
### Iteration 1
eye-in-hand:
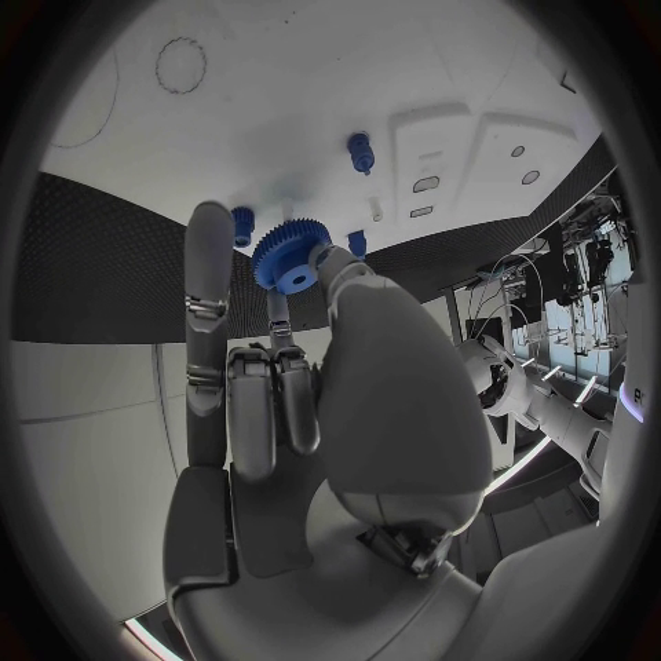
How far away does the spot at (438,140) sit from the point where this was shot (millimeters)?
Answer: 88 millimeters
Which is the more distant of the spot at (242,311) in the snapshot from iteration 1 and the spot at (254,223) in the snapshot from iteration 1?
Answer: the spot at (242,311) in the snapshot from iteration 1
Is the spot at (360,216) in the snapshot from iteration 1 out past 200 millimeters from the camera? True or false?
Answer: false

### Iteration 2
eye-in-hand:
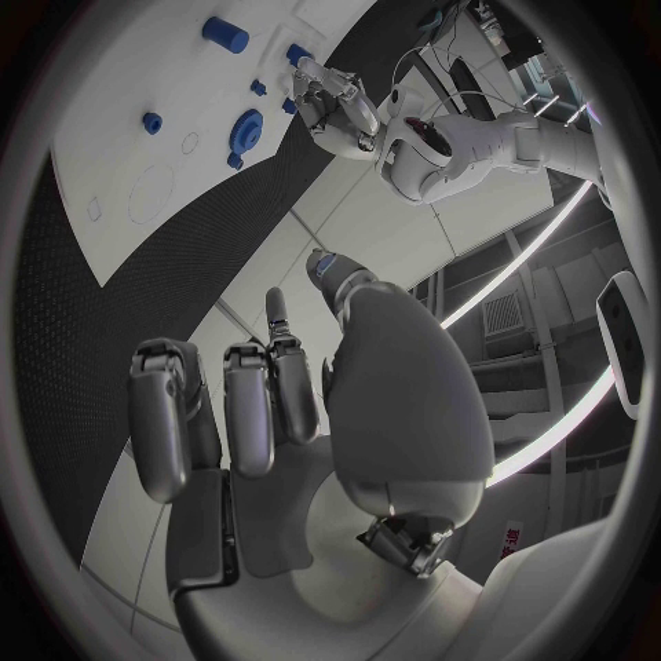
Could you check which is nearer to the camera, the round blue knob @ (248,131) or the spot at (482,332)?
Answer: the round blue knob @ (248,131)
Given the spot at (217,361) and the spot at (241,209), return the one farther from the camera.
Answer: the spot at (217,361)
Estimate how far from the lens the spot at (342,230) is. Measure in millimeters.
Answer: 1309 millimeters
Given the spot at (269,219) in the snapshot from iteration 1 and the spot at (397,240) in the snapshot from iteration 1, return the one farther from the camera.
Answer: the spot at (397,240) in the snapshot from iteration 1

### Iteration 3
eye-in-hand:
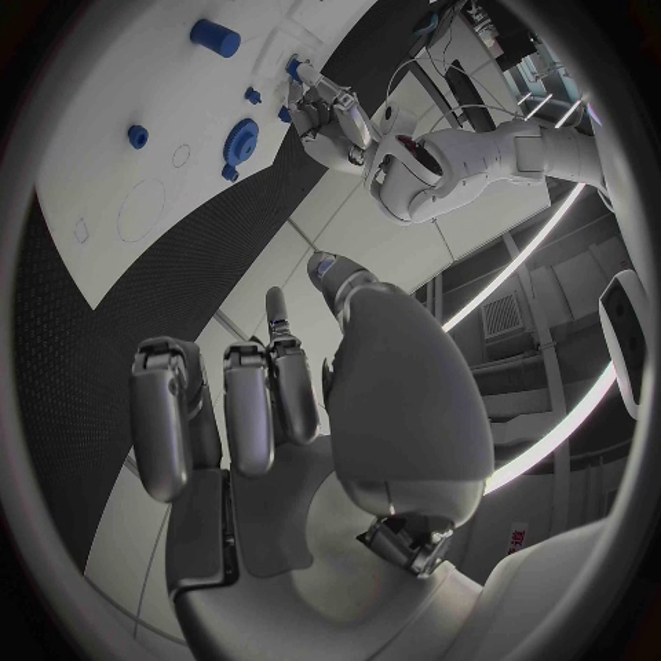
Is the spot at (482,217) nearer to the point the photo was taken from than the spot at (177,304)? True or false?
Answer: false
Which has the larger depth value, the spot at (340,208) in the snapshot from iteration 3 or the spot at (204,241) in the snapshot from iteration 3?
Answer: the spot at (340,208) in the snapshot from iteration 3
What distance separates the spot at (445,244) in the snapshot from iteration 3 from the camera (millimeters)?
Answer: 1258 millimeters
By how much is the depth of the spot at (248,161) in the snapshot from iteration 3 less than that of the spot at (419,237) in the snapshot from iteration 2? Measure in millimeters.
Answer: 1026 millimeters
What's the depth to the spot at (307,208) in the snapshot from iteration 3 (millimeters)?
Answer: 1240 millimeters
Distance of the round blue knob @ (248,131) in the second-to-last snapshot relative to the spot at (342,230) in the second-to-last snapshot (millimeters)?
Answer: 1211 millimeters
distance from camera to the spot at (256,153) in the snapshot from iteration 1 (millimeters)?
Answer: 89 millimeters
